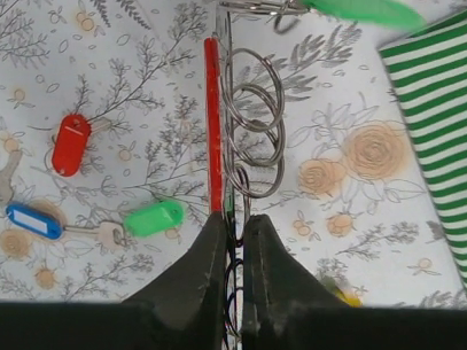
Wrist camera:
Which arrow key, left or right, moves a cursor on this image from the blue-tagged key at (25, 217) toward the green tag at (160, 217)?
right
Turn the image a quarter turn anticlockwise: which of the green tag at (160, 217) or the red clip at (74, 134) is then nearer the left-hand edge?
the red clip
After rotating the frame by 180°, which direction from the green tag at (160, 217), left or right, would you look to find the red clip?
right
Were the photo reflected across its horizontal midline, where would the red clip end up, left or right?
left
